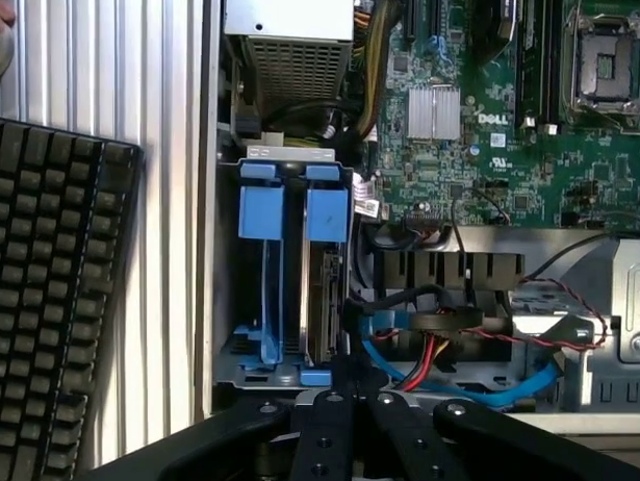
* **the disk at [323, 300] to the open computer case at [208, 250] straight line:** 6.6 centimeters.
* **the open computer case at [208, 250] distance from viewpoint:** 19.4 centimeters.
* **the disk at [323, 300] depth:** 21.9 centimeters.
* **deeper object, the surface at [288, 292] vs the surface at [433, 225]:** The surface at [433, 225].
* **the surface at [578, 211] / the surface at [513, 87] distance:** 12.4 centimeters.
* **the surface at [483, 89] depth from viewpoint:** 35.5 centimeters.
